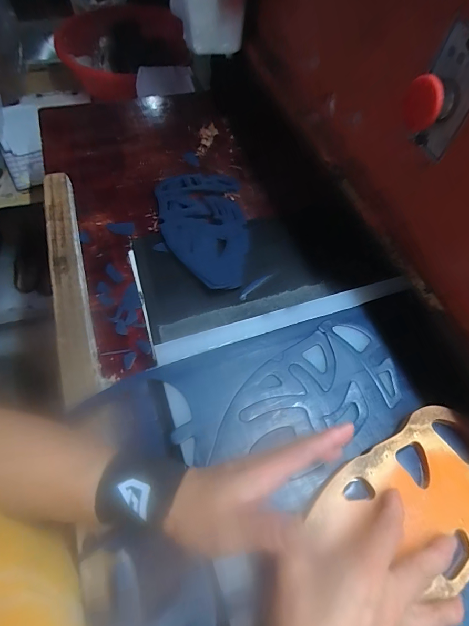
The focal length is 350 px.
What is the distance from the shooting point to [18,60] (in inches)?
39.54

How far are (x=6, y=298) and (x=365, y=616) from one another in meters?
1.232

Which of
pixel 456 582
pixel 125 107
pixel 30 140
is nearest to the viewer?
pixel 456 582

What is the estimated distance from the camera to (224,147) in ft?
2.070

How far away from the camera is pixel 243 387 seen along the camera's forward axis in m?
0.349

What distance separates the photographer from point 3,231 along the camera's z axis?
1.226 m

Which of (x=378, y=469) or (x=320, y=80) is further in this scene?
(x=320, y=80)

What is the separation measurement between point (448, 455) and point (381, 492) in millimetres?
73

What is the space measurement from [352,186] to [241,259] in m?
0.163

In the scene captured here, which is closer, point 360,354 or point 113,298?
point 360,354

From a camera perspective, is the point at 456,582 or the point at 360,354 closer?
the point at 456,582

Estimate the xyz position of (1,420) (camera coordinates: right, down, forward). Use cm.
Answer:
(-18.1, 8.3, 27.4)

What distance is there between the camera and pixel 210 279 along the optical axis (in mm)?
446

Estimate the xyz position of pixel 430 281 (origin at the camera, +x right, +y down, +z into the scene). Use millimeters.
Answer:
(188, -30, 339)

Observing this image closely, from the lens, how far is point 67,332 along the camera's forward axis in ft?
1.302

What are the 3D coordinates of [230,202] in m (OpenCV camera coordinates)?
(-0.007, -0.172, 0.549)

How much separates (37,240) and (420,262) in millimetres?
1305

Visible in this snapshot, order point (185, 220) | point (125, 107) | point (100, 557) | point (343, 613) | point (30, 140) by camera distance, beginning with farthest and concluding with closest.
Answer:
point (30, 140), point (125, 107), point (185, 220), point (100, 557), point (343, 613)

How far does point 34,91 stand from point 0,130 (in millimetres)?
286

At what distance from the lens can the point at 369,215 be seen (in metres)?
0.396

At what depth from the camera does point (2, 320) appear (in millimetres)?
1152

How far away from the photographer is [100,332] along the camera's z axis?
424mm

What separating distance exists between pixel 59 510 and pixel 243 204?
45.5 centimetres
